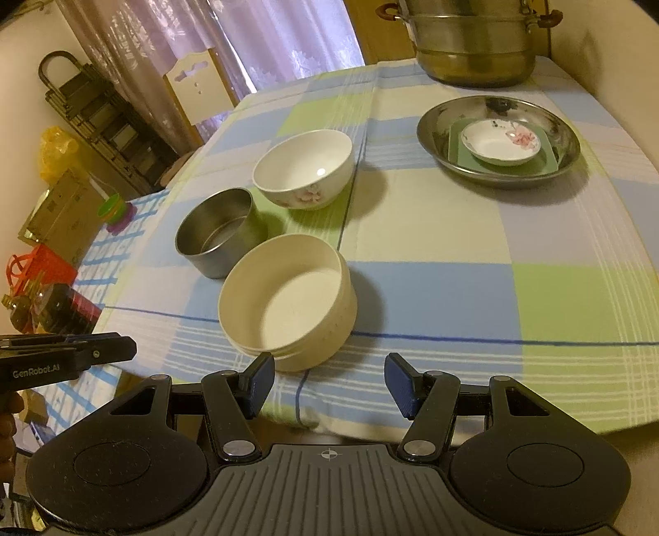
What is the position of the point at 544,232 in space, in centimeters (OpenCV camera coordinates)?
(21.3, -5.2, 24.6)

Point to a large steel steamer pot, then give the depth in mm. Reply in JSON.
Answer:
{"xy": [473, 41], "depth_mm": 353}

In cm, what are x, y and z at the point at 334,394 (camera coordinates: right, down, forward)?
(0.5, 8.7, 23.5)

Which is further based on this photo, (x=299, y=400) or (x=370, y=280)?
(x=370, y=280)

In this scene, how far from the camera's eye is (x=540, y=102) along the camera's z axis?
14.41 inches

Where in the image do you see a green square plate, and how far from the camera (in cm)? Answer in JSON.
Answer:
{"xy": [547, 162], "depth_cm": 28.2}

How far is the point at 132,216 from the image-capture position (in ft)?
4.02

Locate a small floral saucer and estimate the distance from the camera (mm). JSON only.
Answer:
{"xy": [501, 143], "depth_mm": 326}

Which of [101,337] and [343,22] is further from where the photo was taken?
[343,22]

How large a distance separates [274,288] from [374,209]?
0.460 ft

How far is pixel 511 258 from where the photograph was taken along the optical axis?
24.6 centimetres

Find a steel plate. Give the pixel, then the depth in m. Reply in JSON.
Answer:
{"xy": [568, 144], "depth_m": 0.258}

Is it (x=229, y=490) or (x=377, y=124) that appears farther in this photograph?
(x=377, y=124)

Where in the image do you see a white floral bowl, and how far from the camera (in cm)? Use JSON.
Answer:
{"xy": [303, 168], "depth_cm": 37.9}

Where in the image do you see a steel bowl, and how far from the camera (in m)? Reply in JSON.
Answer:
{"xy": [217, 231], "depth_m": 0.409}

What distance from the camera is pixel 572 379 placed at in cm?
17.0

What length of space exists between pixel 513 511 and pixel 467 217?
29.7 cm

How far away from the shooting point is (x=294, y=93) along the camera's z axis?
25.65 inches

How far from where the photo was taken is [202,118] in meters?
1.43

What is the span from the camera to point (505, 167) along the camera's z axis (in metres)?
0.30

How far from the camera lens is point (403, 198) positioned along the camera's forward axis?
1.089 ft

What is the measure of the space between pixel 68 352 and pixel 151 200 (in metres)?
1.38

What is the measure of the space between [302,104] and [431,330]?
1.892ft
